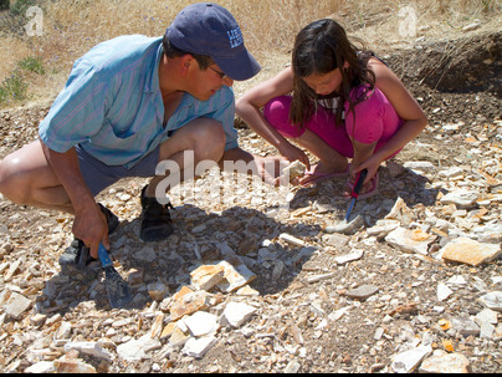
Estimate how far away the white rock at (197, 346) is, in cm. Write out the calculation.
Edge pixels: (190, 357), (212, 335)
Physical size ≈ 11.3 cm
Apparent size = √((212 - 190)² + (357 - 335)²) = 31 px
Focal length ≈ 480 px
Depth = focal length × physical size / apparent size = 480 × 11.3 / 31 = 175.0 cm
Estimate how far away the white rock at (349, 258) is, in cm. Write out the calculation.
Edge pixels: (335, 262), (364, 252)
Physical size ≈ 13.2 cm
Apparent size = √((364 - 335)² + (262 - 252)²) = 31 px
Depth = focal length × physical size / apparent size = 480 × 13.2 / 31 = 204.4 cm
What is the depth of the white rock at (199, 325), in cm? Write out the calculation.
Edge pixels: (184, 323), (219, 323)
Physical size ≈ 13.2 cm
Apparent size = 219 - 184 = 35 px
Depth = focal length × physical size / apparent size = 480 × 13.2 / 35 = 181.0 cm
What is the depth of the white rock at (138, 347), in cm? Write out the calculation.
Edge pixels: (118, 357), (158, 339)
Physical size ≈ 16.2 cm
Apparent size = √((158 - 118)² + (357 - 339)²) = 44 px
Depth = focal length × physical size / apparent size = 480 × 16.2 / 44 = 176.7 cm
